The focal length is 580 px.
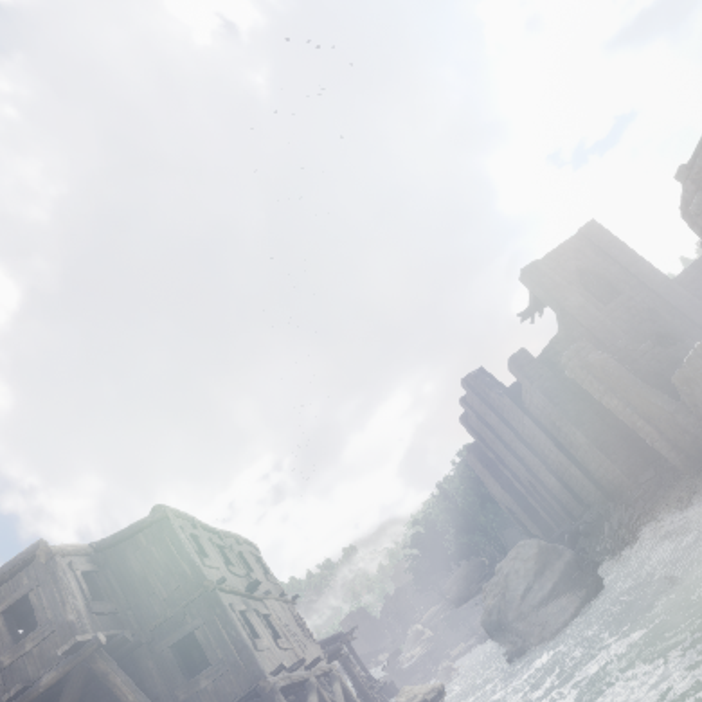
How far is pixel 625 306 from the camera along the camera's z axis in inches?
1333

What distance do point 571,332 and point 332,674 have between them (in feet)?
72.6

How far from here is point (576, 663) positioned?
18.0 meters

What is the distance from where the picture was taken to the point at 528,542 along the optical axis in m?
31.4

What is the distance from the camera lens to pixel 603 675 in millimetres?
14942

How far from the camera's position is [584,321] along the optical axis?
3350 centimetres

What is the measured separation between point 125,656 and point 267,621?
17.0ft

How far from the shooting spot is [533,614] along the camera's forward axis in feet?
93.6

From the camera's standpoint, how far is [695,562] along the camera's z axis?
16.8 metres

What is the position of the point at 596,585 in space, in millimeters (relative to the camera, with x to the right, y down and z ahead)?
(11020, 10491, 26491)

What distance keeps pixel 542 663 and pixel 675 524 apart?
7.19 m

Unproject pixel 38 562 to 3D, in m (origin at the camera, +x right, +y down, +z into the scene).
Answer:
(-7.83, 5.26, 14.60)

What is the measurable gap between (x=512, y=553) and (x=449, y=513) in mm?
43939

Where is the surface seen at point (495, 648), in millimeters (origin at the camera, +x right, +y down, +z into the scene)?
(8264, 16954, 33829)

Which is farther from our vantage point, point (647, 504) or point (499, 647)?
point (499, 647)

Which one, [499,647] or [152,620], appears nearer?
[152,620]

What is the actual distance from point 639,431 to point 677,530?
6.16m

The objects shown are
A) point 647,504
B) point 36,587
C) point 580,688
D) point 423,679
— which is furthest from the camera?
point 423,679

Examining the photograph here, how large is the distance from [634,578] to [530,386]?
507 inches

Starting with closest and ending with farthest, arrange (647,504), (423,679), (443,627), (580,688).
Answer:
(580,688)
(647,504)
(423,679)
(443,627)

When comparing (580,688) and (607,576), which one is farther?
(607,576)

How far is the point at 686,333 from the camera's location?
3261cm

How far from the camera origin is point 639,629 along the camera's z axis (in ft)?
52.7
